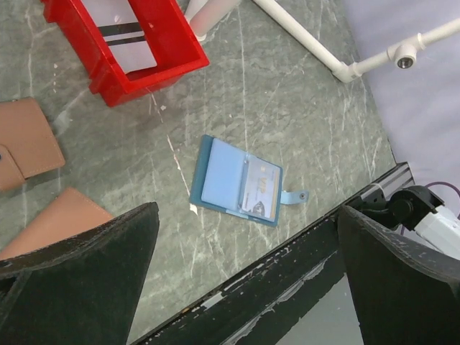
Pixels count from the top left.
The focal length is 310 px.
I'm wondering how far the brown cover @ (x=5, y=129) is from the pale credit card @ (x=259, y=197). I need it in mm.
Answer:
319 millimetres
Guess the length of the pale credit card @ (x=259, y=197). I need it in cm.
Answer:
9.2 centimetres
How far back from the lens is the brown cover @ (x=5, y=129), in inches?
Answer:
11.3 inches
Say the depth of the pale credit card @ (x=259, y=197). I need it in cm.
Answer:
48.5 centimetres
